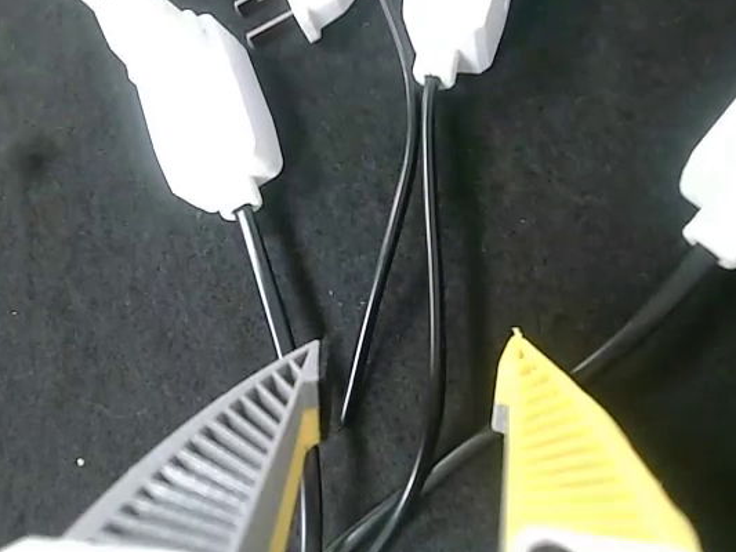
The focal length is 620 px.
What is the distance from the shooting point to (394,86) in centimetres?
16.9

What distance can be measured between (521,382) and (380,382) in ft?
0.159

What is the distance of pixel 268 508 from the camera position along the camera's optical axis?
0.092 m

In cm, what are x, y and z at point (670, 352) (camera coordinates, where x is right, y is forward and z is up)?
(6.3, 13.1, -1.6)

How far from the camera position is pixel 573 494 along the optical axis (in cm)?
8.9

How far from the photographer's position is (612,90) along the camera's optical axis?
145 mm

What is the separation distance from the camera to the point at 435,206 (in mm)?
153

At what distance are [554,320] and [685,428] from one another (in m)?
0.034

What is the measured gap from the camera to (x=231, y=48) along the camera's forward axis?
6.73 inches

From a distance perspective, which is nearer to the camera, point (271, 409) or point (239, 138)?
point (271, 409)

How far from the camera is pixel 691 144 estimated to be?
0.136 metres

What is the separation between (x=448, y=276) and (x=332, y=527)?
0.068 m

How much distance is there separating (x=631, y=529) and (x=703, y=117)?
95mm

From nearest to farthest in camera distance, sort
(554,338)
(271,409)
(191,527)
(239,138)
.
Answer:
(191,527) < (271,409) < (554,338) < (239,138)

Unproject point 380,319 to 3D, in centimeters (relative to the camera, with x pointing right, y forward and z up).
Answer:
(0.3, 15.9, -1.1)

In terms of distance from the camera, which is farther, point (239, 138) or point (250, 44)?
point (250, 44)

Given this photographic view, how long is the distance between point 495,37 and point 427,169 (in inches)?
1.33

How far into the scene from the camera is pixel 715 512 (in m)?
0.123

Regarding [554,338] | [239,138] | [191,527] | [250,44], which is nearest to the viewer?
[191,527]

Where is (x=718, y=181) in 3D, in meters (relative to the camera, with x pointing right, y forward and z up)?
(0.067, 0.119, 0.018)

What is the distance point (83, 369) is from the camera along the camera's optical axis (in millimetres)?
197

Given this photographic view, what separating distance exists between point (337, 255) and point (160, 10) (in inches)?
3.02
